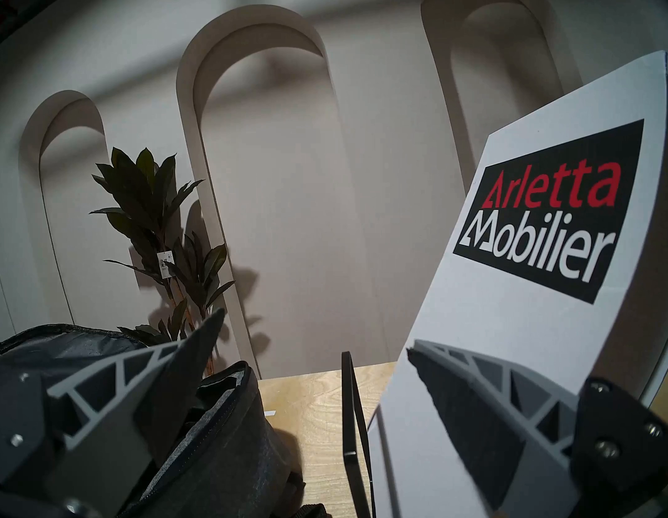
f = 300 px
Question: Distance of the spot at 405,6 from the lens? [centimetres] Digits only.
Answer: 132.4

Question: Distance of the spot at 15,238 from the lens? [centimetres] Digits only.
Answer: 155.4

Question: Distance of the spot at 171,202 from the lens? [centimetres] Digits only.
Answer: 134.8

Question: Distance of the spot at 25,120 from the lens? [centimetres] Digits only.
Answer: 145.5

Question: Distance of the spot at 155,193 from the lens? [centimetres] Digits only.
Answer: 128.4

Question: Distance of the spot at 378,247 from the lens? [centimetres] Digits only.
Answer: 147.6

